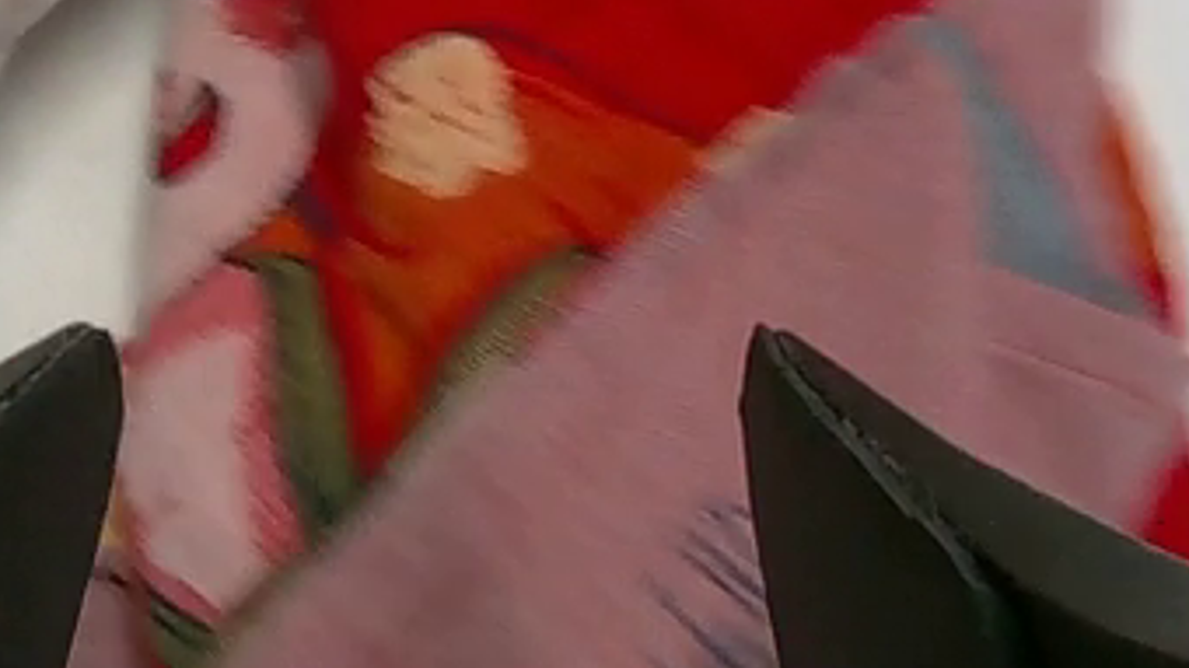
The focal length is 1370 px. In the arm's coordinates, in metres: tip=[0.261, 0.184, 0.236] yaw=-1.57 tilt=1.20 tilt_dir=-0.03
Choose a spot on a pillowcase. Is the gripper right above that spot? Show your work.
Pillowcase: pixel (662, 260)
Where the gripper would land: (395, 474)
Offset right in the image ≈ 0.052 m
Offset up in the image ≈ 0.044 m
Image right, in the arm's axes = (cos(yaw), sin(yaw)) = (cos(-1.57), sin(-1.57)) = (0.001, -1.000)
Image up, in the arm's axes = (-sin(yaw), cos(yaw)) = (1.000, 0.001)
Move = offset right × image right + offset up × image up = 0.052 × (0.001, -1.000) + 0.044 × (1.000, 0.001) = (0.044, -0.052) m
Target = tip + move = (0.261, 0.184) + (0.044, -0.052) = (0.305, 0.132) m
Length of the move = √(0.044² + (-0.052)²) = 0.068 m
Lined up (within 0.02 m)? 0.068 ≥ 0.02, so no
